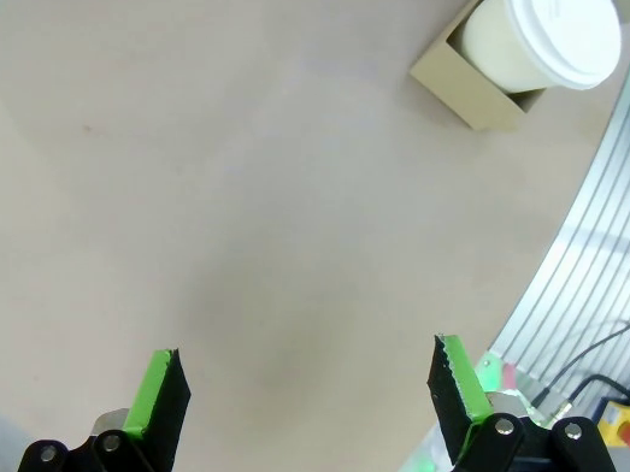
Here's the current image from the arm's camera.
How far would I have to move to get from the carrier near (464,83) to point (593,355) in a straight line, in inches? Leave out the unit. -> 21.8
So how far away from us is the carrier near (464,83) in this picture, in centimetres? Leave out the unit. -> 32.3
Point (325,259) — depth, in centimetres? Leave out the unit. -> 38.3
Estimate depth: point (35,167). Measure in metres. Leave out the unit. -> 0.340
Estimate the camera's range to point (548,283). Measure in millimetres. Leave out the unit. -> 580
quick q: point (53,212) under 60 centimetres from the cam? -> Yes.
